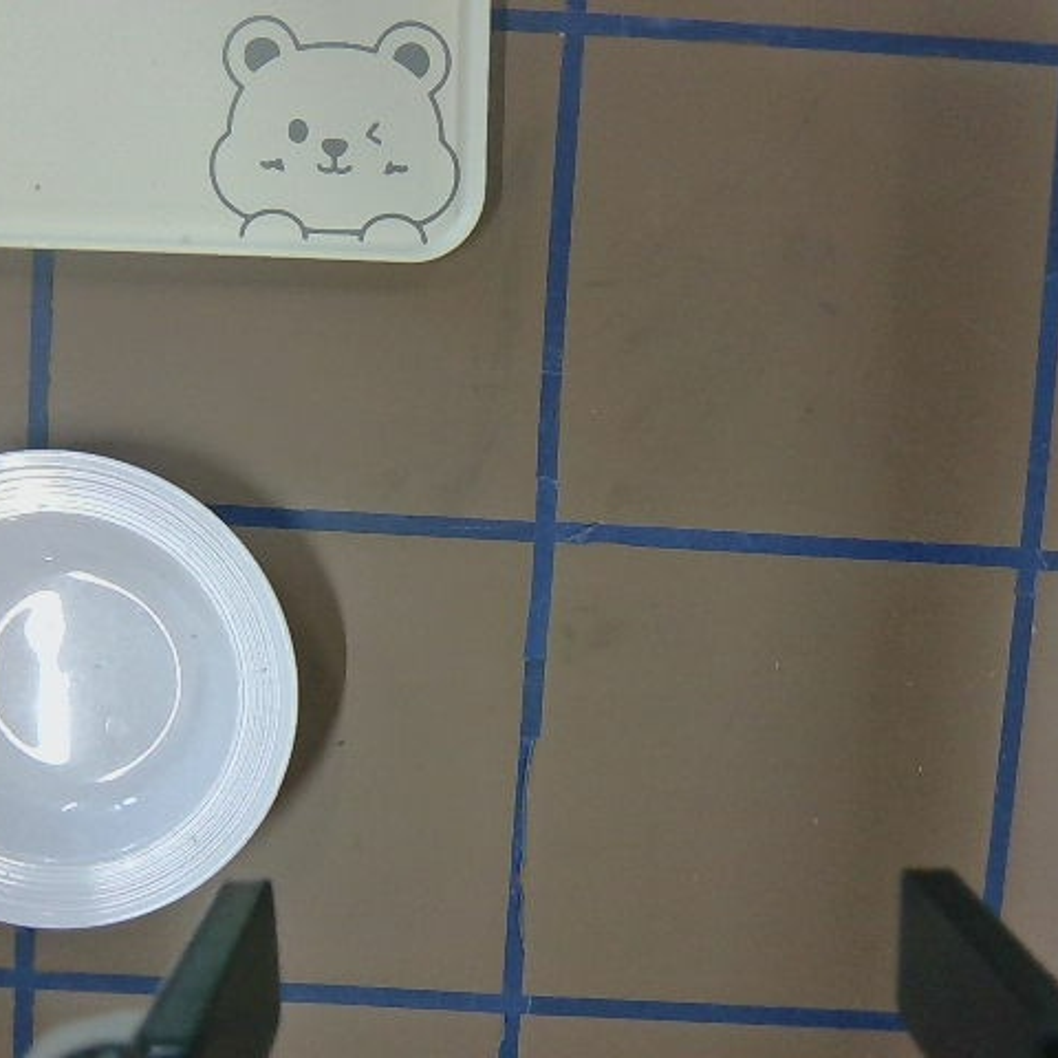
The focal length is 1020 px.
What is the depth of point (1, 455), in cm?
45.8
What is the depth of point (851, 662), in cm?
50.3
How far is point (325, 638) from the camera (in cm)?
49.9
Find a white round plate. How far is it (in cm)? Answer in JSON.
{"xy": [51, 660], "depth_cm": 49.3}
